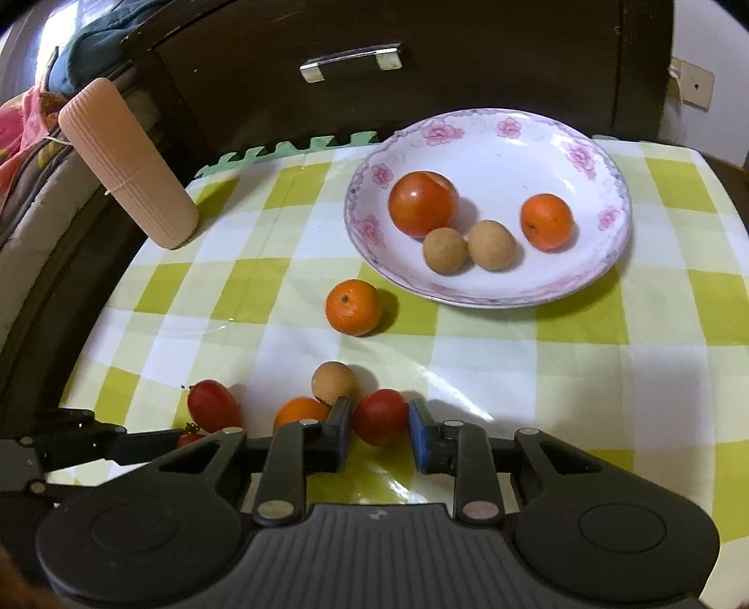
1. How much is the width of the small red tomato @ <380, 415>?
I'd say 2.4 centimeters.
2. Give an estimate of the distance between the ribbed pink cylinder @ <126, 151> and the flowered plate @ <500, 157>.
Estimated: 30.7 centimeters.
